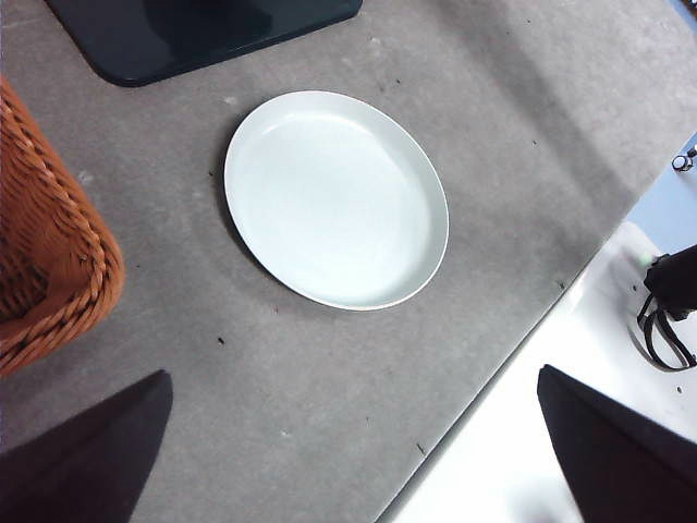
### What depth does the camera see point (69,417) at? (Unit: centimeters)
27.4 centimeters

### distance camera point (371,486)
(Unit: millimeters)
331 millimeters

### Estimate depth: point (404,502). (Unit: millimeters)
336 millimeters

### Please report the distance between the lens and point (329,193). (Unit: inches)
15.6 inches

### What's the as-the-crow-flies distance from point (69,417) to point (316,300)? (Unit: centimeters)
16.1 centimeters

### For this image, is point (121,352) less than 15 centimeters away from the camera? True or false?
False

